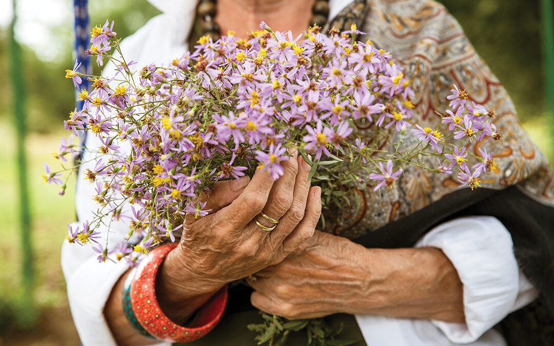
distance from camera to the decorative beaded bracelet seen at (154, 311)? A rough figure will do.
58 centimeters
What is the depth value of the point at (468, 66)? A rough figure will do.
68 centimeters
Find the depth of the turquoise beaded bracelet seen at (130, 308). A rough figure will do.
60 centimeters
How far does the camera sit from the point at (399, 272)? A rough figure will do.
61 centimeters
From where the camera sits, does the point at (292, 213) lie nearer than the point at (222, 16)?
yes
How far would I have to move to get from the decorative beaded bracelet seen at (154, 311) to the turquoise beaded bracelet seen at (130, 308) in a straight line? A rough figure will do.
3 centimeters
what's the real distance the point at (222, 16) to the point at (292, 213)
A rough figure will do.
32 centimeters
